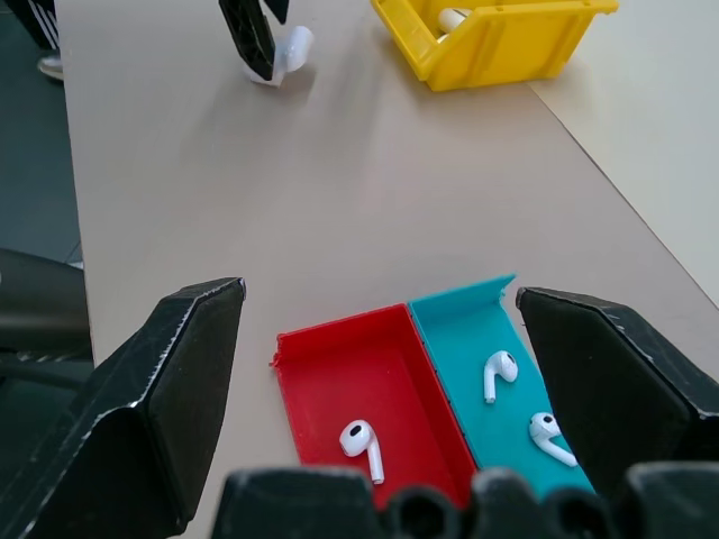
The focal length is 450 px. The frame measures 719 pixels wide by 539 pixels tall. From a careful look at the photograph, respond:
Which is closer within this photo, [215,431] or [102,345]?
[215,431]

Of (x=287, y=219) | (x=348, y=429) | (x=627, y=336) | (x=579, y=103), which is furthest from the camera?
(x=579, y=103)

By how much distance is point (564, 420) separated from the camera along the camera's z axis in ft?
0.28

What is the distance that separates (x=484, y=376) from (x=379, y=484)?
83mm

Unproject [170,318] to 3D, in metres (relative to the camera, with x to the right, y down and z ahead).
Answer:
(-0.029, 0.008, 0.070)

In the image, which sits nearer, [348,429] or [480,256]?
[348,429]

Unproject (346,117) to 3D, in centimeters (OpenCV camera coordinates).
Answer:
(-0.6, -12.3, 36.0)

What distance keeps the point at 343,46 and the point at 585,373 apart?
407mm

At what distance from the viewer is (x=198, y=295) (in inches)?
3.03

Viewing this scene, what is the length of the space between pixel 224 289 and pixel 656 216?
361 mm

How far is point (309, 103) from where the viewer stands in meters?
0.36

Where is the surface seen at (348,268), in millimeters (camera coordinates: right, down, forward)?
(-4, 0, 281)

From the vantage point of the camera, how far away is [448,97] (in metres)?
0.39

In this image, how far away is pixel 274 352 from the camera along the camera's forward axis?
24.6 cm

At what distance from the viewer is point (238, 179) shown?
312mm

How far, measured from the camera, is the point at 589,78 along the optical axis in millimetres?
429

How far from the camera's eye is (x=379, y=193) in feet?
1.05

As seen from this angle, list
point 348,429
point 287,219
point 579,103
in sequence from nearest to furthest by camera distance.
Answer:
point 348,429 → point 287,219 → point 579,103

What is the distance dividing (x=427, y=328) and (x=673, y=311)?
0.564 ft

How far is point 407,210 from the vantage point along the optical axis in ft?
1.03

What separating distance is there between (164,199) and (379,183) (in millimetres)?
149

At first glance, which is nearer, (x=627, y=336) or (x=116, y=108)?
(x=627, y=336)

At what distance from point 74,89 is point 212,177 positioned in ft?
0.48
